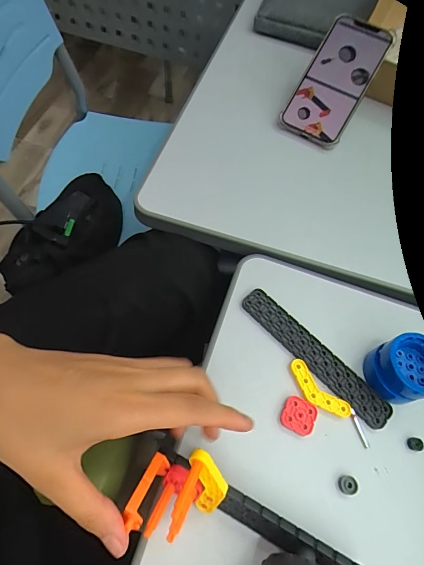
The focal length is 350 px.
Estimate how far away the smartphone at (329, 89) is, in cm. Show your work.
Edge pixels: (368, 23), (304, 138)
Physical span across the line of sight ≈ 17.0 cm
Apparent span = √((368 - 304)² + (138 - 23)²) = 132 px
Depth = focal length · physical span / apparent span = 350 · 17.0 / 132 = 45.1 cm
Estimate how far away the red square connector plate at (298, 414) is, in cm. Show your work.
Edge pixels: (282, 407), (315, 424)
Physical span across the line of sight ≈ 2.9 cm
Apparent span = √((315 - 282)² + (424 - 407)²) = 37 px
Depth = focal length · physical span / apparent span = 350 · 2.9 / 37 = 27.4 cm
